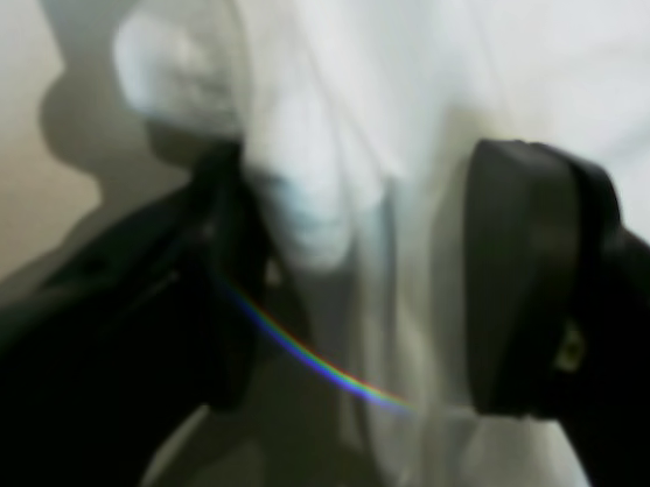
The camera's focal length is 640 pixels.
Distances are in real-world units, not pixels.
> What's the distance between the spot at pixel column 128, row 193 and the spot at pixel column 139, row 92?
Roughly 1.8 cm
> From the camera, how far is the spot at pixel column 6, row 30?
Roughly 11.4 cm
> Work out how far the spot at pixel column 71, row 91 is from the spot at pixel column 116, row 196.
Roughly 2.0 cm
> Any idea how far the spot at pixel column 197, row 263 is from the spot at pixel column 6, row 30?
Roughly 5.9 cm
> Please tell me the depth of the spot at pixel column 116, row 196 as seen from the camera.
Roughly 12.0 cm
